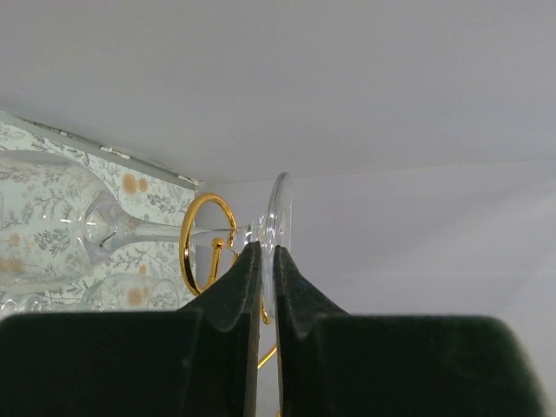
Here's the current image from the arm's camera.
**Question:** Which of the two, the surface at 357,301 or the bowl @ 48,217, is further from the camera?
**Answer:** the surface at 357,301

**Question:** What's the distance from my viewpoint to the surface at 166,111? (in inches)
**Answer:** 18.1 inches

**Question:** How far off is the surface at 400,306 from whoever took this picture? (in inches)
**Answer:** 29.0 inches

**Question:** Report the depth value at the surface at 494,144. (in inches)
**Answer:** 25.2 inches

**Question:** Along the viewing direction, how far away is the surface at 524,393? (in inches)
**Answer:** 1.2 inches

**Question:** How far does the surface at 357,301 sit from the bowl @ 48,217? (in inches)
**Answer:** 24.4 inches

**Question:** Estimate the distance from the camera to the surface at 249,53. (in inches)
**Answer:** 13.1 inches

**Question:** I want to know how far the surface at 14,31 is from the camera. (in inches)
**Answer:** 11.2 inches

